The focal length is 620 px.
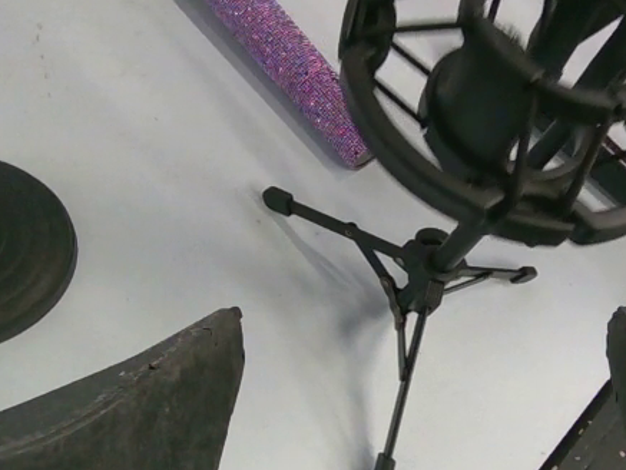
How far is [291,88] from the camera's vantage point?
0.438 meters

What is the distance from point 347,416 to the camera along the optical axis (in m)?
0.360

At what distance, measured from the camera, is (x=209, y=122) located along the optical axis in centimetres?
44.0

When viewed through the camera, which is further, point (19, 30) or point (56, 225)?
point (19, 30)

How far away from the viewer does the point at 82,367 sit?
343 millimetres

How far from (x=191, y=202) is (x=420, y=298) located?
15.6 centimetres

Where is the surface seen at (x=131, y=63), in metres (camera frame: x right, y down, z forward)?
(-0.119, -0.115, 0.447)

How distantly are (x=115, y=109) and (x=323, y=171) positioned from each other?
13.8cm

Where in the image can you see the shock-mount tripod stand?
[414,313]

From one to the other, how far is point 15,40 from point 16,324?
19.7 cm

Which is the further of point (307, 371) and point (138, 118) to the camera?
point (138, 118)

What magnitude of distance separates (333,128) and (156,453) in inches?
13.25

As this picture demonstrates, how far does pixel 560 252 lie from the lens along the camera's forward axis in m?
0.463

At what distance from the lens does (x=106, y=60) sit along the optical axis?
0.443m

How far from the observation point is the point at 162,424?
11.0 centimetres

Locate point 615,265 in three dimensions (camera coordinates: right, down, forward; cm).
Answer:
(24.8, 2.5, 47.1)

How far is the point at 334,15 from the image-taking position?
52.7 centimetres

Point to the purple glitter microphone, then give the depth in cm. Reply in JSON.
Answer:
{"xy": [265, 33], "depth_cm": 44.3}

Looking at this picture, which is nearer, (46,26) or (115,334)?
(115,334)
